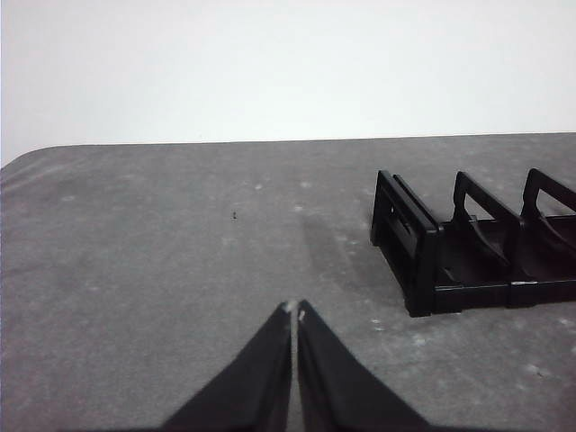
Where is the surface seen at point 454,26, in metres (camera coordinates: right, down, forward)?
(0.266, -0.318, 0.687)

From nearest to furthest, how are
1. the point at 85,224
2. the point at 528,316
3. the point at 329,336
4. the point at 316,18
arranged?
the point at 329,336 → the point at 528,316 → the point at 85,224 → the point at 316,18

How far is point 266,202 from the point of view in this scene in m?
0.51

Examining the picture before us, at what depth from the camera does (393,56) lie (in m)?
0.70

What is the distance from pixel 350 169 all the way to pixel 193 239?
0.921 feet

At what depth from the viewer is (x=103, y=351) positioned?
0.29m

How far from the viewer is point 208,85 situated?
695 mm

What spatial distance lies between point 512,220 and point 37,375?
35.9 centimetres

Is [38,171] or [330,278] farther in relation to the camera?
[38,171]

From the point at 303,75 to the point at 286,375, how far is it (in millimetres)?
660

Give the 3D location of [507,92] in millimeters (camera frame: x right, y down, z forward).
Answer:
(386, -226, 747)

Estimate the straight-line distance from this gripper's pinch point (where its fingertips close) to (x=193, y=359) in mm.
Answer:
193

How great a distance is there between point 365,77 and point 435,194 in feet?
0.93

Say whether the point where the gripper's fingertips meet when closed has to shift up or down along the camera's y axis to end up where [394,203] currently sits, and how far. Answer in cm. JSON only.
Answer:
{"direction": "up", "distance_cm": 4.1}

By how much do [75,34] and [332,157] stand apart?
0.45 meters

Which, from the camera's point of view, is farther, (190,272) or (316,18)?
(316,18)

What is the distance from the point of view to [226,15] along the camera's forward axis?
64.9cm

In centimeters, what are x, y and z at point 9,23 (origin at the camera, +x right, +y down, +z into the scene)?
(-44.0, -29.7, 62.6)

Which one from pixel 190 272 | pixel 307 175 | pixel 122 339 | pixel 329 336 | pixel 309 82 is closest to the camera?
pixel 329 336

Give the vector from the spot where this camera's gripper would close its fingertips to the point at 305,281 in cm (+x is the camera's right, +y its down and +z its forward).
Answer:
(0.9, 2.9, 24.6)

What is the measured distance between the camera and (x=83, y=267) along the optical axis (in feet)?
1.27

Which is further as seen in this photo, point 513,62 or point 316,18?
point 513,62

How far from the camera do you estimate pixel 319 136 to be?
753 mm

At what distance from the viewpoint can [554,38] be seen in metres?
0.71

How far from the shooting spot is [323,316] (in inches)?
12.88

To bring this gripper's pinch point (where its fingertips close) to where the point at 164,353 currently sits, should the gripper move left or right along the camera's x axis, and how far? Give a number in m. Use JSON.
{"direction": "left", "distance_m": 0.094}
